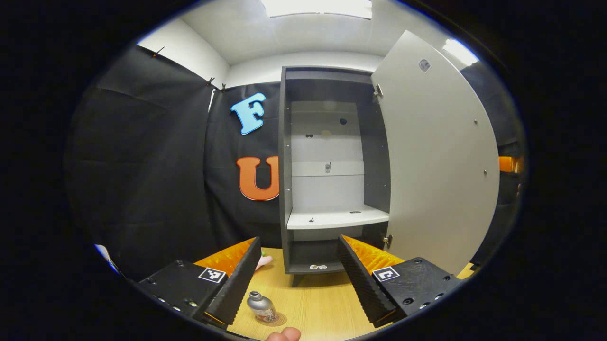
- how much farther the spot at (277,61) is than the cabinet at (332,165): 19.9 inches
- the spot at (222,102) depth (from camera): 36.8 inches
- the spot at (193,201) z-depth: 28.7 inches
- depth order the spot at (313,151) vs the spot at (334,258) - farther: the spot at (313,151)
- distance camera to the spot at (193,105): 28.3 inches
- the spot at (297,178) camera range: 26.3 inches
